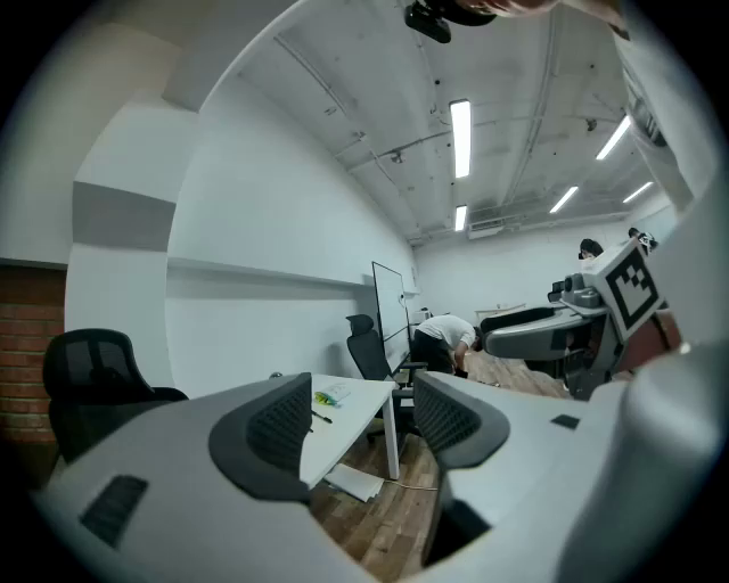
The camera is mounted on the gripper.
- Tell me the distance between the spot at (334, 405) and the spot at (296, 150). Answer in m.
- roughly 1.87m
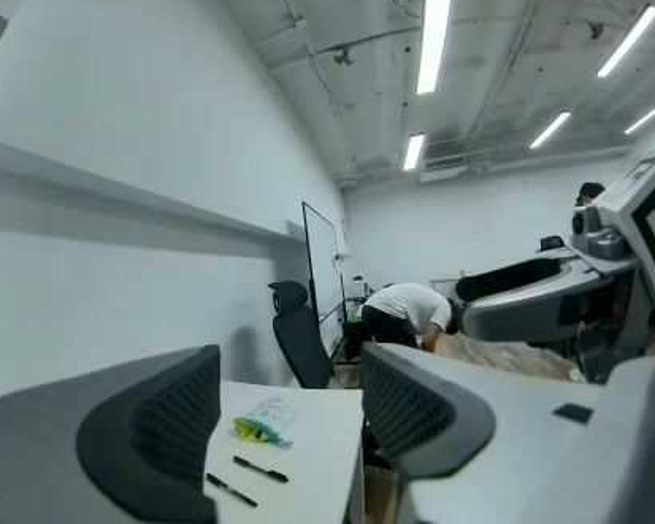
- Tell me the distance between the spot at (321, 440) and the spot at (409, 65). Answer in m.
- roughly 3.32m
